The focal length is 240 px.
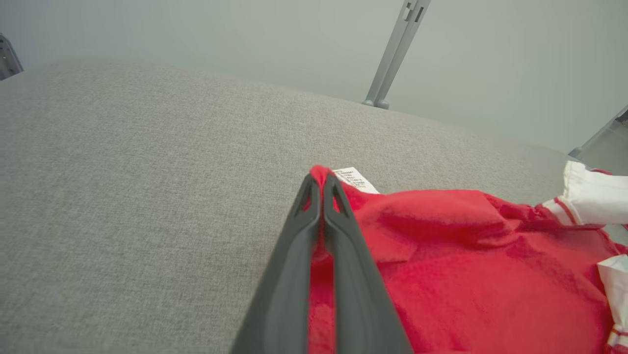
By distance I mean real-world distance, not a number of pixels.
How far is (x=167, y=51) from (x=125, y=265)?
0.612 metres

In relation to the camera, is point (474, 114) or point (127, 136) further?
point (474, 114)

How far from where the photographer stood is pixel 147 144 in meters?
0.207

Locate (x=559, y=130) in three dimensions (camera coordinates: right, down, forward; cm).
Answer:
(91.7, -14.2, 85.1)

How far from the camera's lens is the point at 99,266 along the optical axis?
0.134m

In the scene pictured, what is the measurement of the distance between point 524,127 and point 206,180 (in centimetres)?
106.7

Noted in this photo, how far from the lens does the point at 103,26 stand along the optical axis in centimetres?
52.6

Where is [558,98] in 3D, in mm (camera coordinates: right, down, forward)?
(813, -231, 756)

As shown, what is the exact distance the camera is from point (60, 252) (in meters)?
0.133

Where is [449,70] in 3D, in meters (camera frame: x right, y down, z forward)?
(0.386, -0.279, 0.671)

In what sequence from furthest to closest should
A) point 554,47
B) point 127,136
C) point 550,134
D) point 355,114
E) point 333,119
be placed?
point 550,134, point 554,47, point 355,114, point 333,119, point 127,136

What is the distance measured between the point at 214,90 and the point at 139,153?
13.7 cm

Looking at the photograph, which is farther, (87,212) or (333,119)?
(333,119)

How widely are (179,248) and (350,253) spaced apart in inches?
5.14

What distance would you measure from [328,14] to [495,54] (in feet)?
1.577

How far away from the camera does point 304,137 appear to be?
26.6 cm

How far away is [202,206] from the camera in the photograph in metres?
0.175

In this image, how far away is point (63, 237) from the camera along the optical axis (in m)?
0.139

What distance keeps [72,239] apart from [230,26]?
0.561m

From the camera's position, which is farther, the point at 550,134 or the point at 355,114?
the point at 550,134

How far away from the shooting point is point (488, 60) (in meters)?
0.657

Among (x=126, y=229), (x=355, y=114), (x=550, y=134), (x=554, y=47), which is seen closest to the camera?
(x=126, y=229)

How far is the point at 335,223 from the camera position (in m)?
0.077
